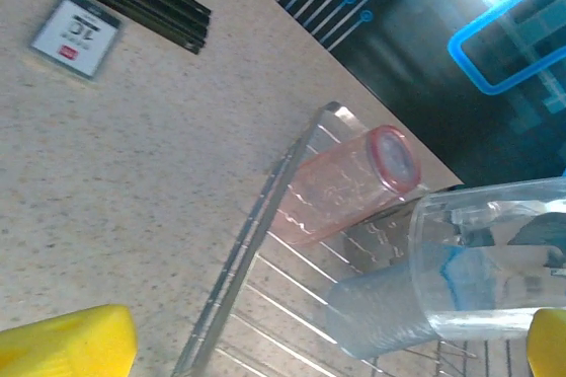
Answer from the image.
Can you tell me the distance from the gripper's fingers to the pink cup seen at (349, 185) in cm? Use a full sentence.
The distance separating the pink cup seen at (349, 185) from the fingertips is 24.0cm.
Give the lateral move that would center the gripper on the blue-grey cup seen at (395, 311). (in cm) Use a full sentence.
Compared with the fingertips, the blue-grey cup seen at (395, 311) sits off to the side by 5.6cm to the right.
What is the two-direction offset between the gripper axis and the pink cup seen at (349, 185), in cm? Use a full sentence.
Aligning the claw with the pink cup seen at (349, 185) in the end effector's frame takes 1.6cm to the right and 7.8cm down.
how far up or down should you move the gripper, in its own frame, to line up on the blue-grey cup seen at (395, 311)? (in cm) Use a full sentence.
The gripper's vertical error to the blue-grey cup seen at (395, 311), expressed in its own frame, is 17.4cm down.
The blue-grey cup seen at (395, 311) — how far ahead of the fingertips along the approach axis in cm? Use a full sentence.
The forward distance from the fingertips along the gripper's axis to the blue-grey cup seen at (395, 311) is 18.0cm.
